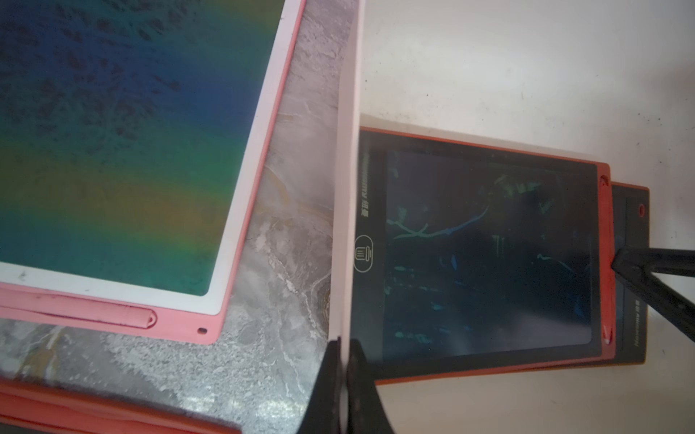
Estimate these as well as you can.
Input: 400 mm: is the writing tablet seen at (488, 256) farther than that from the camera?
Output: Nope
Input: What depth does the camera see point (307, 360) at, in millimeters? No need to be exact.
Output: 154 mm
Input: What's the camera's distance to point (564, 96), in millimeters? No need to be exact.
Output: 199 mm
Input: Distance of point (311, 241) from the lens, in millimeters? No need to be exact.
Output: 156 mm
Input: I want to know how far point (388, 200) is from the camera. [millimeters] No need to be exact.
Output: 151 mm
